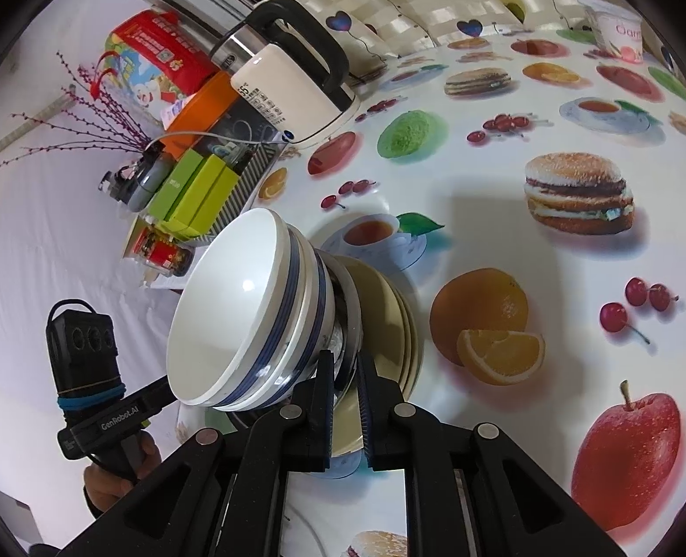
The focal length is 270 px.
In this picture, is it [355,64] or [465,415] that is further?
[355,64]

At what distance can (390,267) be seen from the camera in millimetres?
211

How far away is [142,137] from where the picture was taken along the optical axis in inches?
23.38

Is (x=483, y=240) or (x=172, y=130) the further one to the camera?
(x=172, y=130)

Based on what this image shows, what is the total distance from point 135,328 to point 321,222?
3.290ft

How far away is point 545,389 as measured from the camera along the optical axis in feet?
0.36

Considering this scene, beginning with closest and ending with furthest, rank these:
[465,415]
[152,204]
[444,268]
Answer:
[465,415] < [444,268] < [152,204]

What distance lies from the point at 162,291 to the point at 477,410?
45.49 inches

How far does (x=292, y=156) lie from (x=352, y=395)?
1.352ft

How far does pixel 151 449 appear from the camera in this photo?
0.15m

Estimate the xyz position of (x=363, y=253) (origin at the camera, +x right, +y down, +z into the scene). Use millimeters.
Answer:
(18, -22, 235)

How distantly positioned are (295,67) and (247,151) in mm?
252

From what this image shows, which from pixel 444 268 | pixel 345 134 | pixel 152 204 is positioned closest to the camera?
pixel 444 268

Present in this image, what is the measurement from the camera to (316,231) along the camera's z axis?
0.953 feet

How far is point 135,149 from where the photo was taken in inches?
23.60

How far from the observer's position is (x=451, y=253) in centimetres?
18.3

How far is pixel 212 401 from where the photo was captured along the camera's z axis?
0.10 m

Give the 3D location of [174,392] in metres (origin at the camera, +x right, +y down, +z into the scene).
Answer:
(-0.089, 0.059, 0.113)

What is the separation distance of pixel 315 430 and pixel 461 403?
0.11m

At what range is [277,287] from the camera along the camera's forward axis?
4.10 inches

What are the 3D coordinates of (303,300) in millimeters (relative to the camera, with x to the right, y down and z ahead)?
(-17, 9, 115)

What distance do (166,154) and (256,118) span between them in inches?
8.95
